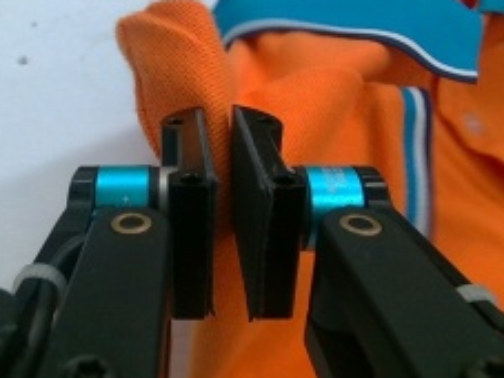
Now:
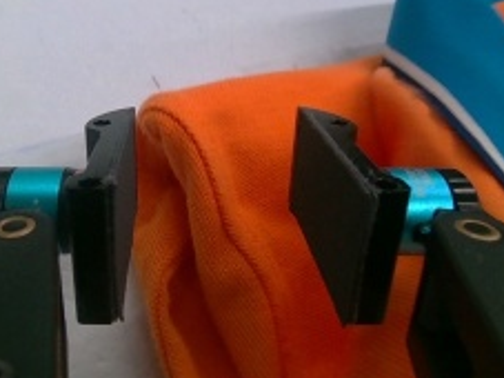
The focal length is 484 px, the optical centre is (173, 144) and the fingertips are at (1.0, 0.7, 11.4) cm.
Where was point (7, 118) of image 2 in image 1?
[2, 263]
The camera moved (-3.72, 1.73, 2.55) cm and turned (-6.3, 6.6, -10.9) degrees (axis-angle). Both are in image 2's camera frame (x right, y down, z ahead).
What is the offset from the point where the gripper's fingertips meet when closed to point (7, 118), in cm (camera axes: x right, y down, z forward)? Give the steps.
In image 1: (2, 263)
Lens distortion: small
With the camera's turn undone = (2, 263) rotated by (6.3, -6.6, 10.9) degrees = (-75, 172)
Shift in x = -75 − 7 = -82 px
Pixels from centre = -75 − 173 = -248 px
Depth = (focal length × move right − pixels from centre × move ahead) / shift = (484 × (-3.72) − (-248) × 2.55) / (-82) = (-1800.48 − (-632.4)) / (-82) = -1168.08 / (-82) = 14.2 cm
Right of the camera = (x − centre x) × depth / focal length = (7 − 173) × 14.2 / 484 = -4.9 cm
Down from the camera = (y − centre y) × depth / focal length = (118 − 144) × 14.2 / 484 = -0.8 cm
Offset = (right, down, depth) − fingertips = (-4.9, -0.8, 14.2) − (1.0, 0.7, 11.4) = (-5.9, -1.5, 2.8) cm
Between the fingers? no
